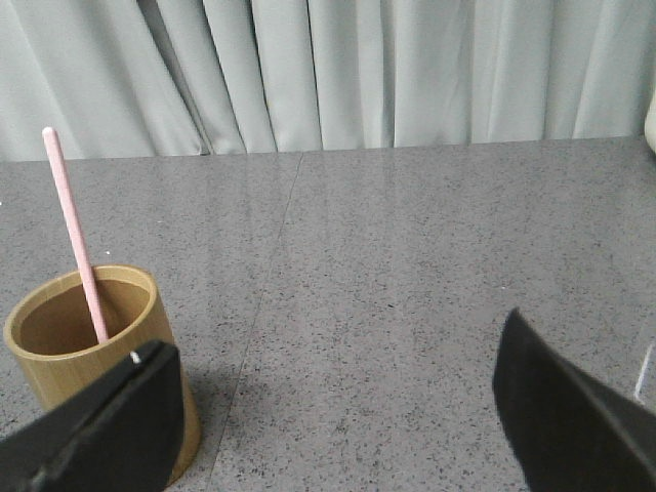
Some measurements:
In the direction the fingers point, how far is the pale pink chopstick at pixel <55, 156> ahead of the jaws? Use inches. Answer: 7.9 inches
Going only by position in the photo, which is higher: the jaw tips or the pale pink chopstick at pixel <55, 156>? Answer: The pale pink chopstick at pixel <55, 156>
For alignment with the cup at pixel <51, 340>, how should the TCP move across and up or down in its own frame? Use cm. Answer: 17.0 centimetres left, 9.8 centimetres down
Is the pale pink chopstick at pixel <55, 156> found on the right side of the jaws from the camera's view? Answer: No
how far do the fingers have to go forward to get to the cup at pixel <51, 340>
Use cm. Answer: 16.7 centimetres
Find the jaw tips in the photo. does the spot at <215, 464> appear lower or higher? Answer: Lower
